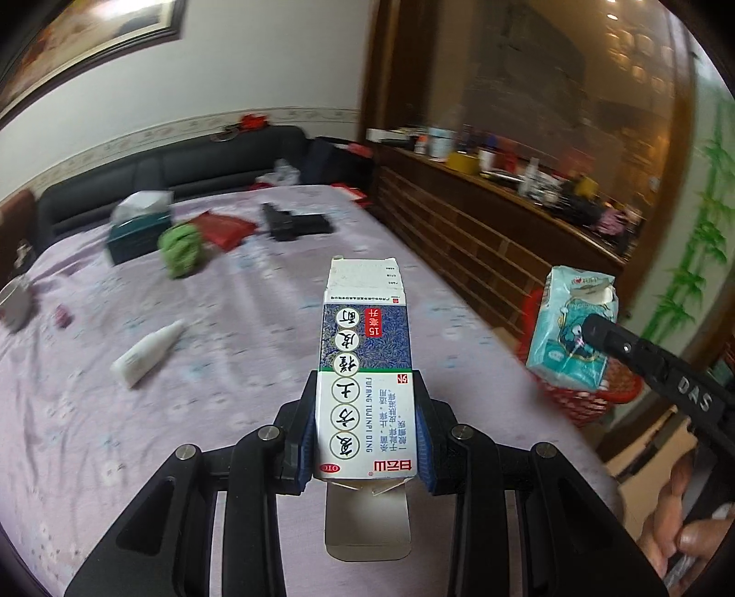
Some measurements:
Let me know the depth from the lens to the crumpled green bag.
As far as I can tell, the crumpled green bag is 331 mm from the camera.
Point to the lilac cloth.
column 230, row 298
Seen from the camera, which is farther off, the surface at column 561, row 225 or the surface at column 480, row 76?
From the camera's viewpoint, the farther of the surface at column 561, row 225 and the surface at column 480, row 76 is the surface at column 480, row 76.
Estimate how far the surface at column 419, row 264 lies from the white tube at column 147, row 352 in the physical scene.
A string stretched from the white tube at column 147, row 352 to the surface at column 419, row 264 would measure 380 mm.
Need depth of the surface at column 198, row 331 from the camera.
The camera is separated from the surface at column 198, row 331 by 275 mm.
